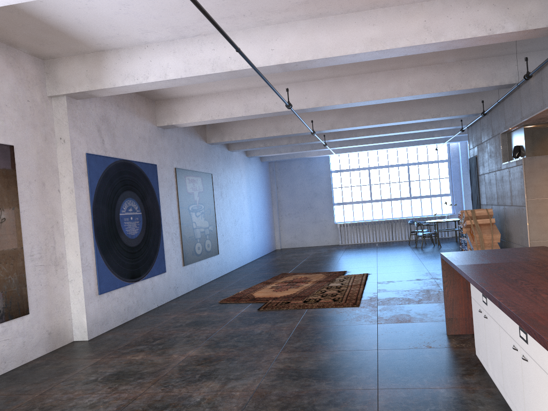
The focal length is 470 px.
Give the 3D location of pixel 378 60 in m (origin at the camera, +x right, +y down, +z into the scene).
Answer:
(1.40, -2.60, 7.94)

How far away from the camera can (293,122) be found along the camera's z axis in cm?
1181

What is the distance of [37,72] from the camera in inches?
254

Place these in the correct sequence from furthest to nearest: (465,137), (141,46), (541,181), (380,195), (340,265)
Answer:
(380,195) → (465,137) → (340,265) → (541,181) → (141,46)

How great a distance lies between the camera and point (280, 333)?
20.5ft

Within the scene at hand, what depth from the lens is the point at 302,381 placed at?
14.6 feet

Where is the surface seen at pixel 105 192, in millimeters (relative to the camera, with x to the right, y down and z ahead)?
(-2960, -368, 7419)

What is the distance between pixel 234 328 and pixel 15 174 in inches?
136

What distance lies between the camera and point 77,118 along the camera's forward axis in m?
6.90

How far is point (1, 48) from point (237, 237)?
8943 millimetres

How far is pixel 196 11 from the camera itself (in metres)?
5.43

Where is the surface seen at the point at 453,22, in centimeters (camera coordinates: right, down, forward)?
(189, -230, 565)

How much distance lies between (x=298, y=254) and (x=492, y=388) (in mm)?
12625

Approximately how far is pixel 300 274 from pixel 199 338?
514 cm

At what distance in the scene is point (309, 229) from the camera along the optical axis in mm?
19280

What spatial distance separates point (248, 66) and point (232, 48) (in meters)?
0.31

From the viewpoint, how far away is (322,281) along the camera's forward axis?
9918 millimetres

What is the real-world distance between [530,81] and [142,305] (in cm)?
728

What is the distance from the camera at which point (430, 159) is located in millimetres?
18483

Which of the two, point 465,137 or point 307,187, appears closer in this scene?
point 465,137

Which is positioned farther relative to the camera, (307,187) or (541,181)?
(307,187)

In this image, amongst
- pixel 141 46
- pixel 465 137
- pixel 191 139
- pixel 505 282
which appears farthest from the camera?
pixel 465 137

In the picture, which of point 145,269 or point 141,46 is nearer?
point 141,46
